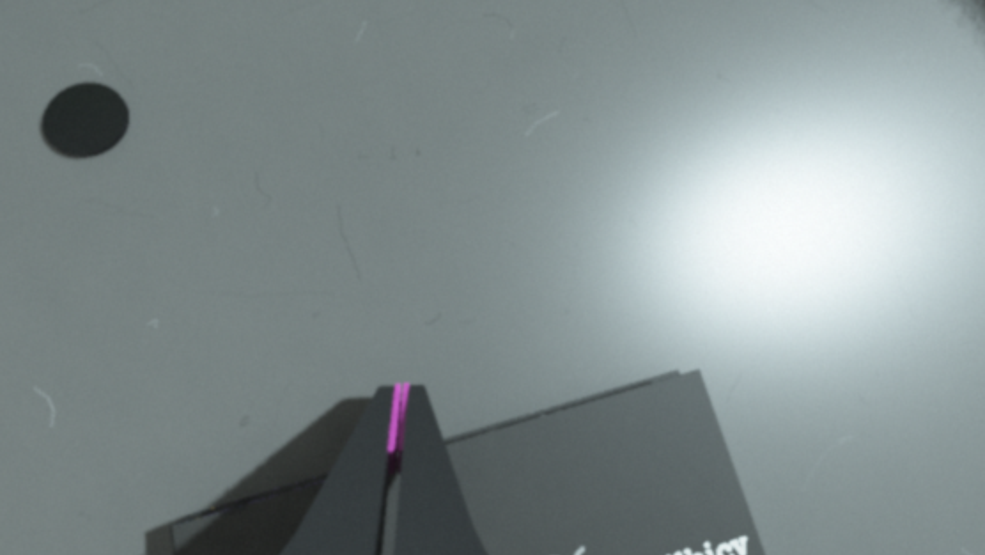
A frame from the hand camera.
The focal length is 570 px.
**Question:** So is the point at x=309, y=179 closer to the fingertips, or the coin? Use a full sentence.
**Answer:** Comparing the point at x=309, y=179 with the coin, the fingertips are nearer to the point at x=309, y=179.

